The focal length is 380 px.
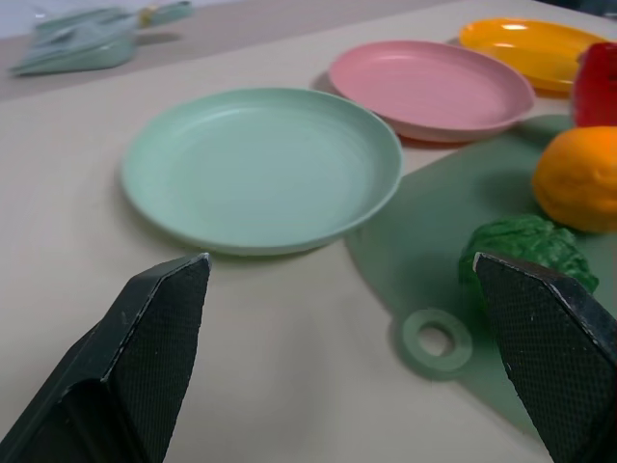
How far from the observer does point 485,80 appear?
40.3 centimetres

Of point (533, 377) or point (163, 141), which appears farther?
point (163, 141)

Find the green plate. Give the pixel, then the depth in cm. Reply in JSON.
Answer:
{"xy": [259, 169], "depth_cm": 28.8}

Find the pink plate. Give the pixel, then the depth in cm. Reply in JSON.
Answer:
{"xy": [432, 88], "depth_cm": 39.0}

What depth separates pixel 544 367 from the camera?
0.073 m

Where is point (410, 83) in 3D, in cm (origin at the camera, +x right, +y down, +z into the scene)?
(10.6, -15.6, 39.4)

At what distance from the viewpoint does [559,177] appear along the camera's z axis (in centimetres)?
22.9

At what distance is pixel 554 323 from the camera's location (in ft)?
0.229

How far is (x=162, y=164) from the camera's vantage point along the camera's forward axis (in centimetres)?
27.8

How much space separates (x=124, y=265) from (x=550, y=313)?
0.215m

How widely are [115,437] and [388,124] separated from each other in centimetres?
29.9

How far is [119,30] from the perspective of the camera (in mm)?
451

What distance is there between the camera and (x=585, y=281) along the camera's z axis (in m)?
0.166

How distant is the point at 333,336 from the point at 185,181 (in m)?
0.154

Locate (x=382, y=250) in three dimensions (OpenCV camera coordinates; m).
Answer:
(0.045, 0.011, 0.235)

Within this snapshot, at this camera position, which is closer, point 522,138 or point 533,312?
point 533,312

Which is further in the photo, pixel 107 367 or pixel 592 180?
pixel 592 180

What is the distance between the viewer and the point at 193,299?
0.292 ft

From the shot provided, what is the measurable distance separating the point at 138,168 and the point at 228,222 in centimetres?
7.8
